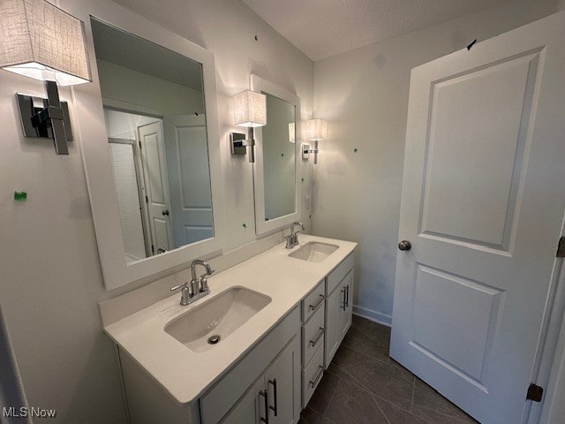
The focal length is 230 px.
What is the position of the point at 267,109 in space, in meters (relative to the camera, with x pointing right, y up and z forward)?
(-0.11, 0.75, 1.69)

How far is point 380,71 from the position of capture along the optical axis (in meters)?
1.88

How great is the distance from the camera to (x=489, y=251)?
3.86ft

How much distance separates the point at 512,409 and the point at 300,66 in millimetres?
2618

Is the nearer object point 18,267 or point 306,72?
point 18,267

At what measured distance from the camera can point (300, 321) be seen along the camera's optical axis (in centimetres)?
117

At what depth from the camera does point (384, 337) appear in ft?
6.50

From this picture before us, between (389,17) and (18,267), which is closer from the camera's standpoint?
(18,267)

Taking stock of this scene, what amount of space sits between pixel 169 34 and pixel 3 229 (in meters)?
0.97

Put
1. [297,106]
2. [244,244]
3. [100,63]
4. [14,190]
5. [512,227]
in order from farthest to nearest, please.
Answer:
1. [297,106]
2. [244,244]
3. [512,227]
4. [100,63]
5. [14,190]

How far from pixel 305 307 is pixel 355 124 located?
162cm

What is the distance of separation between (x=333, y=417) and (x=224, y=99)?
6.38 feet

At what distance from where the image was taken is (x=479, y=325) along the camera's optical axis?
49.0 inches

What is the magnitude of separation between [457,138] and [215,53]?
1.40 m

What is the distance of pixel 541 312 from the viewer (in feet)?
3.39

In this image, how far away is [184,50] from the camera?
1.10 m

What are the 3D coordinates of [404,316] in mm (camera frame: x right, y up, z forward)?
(849, -726, 1597)

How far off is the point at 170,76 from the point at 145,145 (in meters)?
0.36

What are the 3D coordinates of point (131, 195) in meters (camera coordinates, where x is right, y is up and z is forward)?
(-0.66, 0.07, 1.00)

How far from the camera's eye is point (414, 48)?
173 cm

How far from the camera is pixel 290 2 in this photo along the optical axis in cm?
141

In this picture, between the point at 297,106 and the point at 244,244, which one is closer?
the point at 244,244

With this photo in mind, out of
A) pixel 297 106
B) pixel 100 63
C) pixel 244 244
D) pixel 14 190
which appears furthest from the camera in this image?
pixel 297 106
